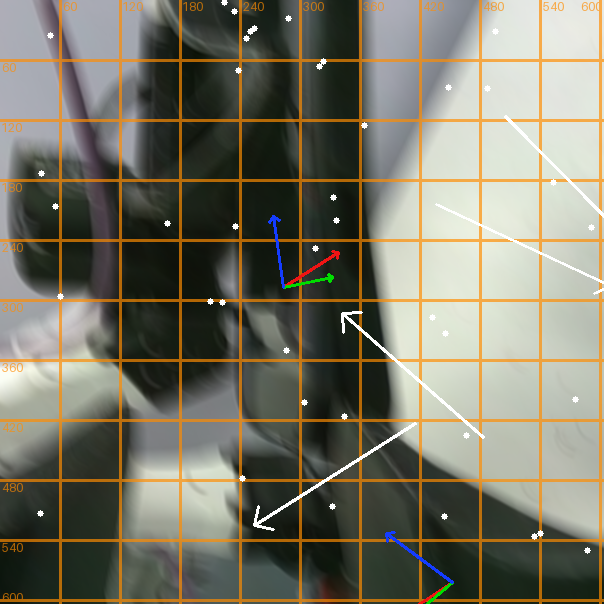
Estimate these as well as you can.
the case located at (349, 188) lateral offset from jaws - 2.6 cm to the right
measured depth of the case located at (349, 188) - 15.1 cm
